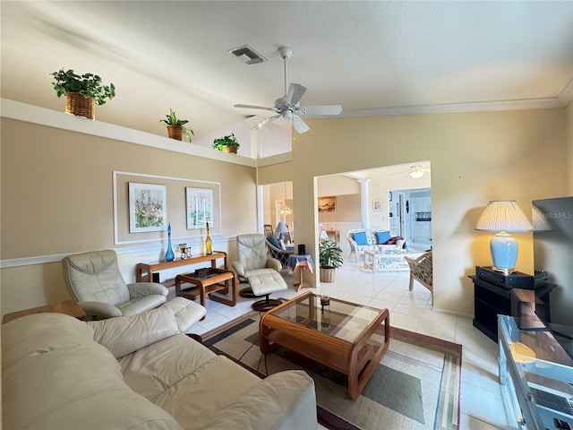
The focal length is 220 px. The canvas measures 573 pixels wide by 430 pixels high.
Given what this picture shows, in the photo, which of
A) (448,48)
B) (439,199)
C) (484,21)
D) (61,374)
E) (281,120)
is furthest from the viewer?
(281,120)

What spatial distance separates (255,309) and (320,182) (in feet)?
19.1

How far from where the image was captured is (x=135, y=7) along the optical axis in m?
1.87

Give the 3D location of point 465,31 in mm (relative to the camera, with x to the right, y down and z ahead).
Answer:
(1392, -1427, 1733)

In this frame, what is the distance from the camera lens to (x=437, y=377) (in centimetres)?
185

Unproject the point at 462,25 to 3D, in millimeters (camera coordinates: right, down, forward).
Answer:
(1332, -1434, 1685)

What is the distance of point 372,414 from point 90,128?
418cm

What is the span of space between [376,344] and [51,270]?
3.71m

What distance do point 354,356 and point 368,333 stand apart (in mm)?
293

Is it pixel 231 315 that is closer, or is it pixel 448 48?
pixel 448 48

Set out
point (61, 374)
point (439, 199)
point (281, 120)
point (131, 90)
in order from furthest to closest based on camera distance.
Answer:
point (281, 120) → point (131, 90) → point (439, 199) → point (61, 374)

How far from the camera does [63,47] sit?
9.06 ft

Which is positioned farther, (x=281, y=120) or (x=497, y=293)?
(x=281, y=120)

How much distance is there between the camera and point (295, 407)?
0.91 metres

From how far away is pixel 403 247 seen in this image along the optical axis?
620 cm

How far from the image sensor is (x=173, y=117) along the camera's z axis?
374 cm

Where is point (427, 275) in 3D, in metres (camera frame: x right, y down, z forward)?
(2.10, 0.90, 3.31)

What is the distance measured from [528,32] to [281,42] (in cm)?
192

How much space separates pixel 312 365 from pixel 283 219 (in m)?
6.43

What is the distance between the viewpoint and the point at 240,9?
1755 millimetres

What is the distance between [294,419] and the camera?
35.0 inches

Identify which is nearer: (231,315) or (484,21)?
(484,21)

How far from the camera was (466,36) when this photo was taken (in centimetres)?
177
